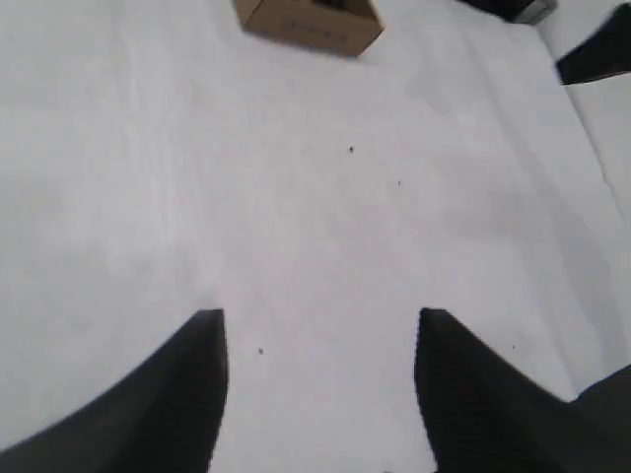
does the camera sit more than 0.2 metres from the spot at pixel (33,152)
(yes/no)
yes
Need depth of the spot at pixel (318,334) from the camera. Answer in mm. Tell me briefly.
The spot at pixel (318,334) sits 377 millimetres from the camera.
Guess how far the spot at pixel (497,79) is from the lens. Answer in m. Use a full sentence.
The camera is separated from the spot at pixel (497,79) by 0.77 metres.
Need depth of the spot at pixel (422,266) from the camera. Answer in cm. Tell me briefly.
The spot at pixel (422,266) sits 48 centimetres from the camera.
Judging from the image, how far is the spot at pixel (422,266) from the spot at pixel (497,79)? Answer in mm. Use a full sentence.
The straight-line distance between the spot at pixel (422,266) and the spot at pixel (497,79) is 430 millimetres.
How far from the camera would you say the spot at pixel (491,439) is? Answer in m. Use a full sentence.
The spot at pixel (491,439) lies at roughly 0.07 metres from the camera.
